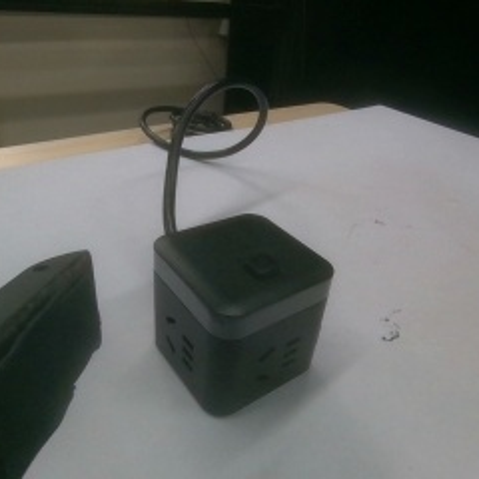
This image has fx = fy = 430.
The cube seen at column 242, row 308 width?
7.2 cm
